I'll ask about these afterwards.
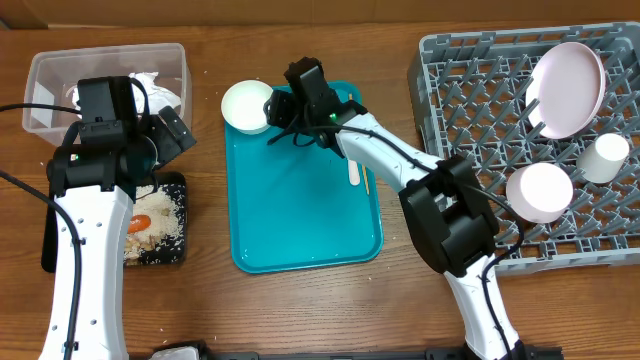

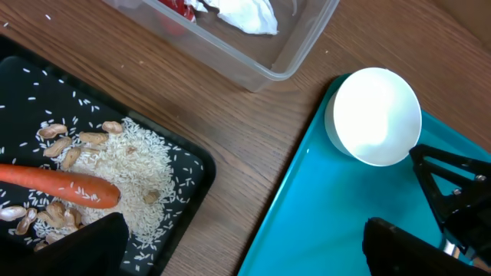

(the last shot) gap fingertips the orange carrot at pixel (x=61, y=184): 244 mm
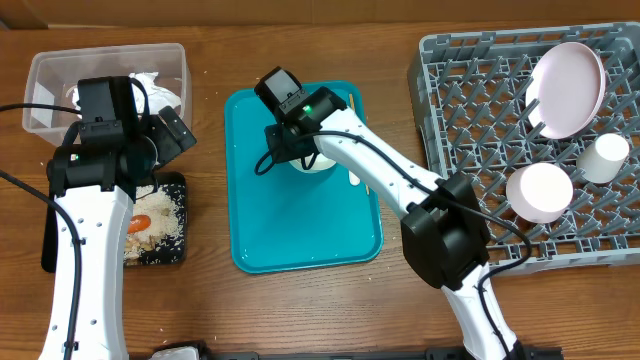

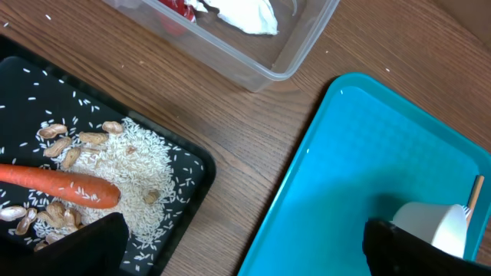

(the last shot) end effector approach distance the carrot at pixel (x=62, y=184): 134 mm
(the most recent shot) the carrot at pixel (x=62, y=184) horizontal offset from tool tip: 187 mm to the left
